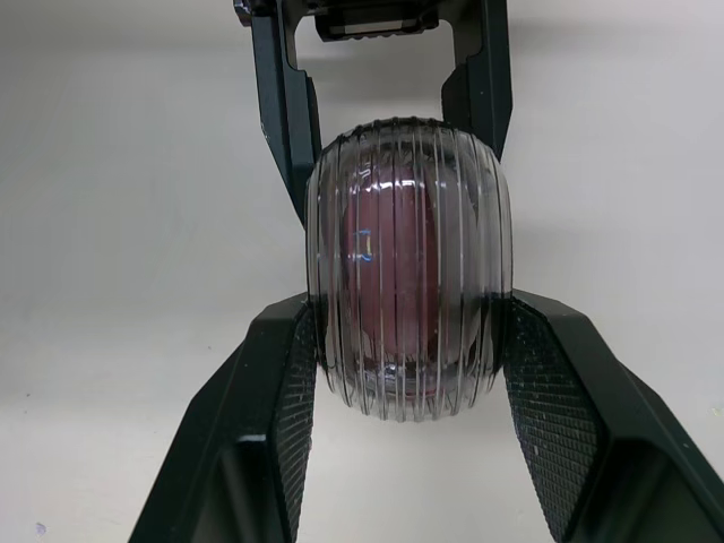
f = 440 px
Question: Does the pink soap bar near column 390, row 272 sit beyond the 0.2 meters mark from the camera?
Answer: no

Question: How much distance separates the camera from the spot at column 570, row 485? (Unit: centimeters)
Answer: The depth is 6.5 centimeters.

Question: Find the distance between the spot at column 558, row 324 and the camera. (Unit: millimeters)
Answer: Depth: 73 millimeters.

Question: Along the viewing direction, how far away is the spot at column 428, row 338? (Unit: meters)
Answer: Roughly 0.084 meters from the viewpoint.

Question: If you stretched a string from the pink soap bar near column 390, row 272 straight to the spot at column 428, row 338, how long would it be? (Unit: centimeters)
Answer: Roughly 1.5 centimeters.

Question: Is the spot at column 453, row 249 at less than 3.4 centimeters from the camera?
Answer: no

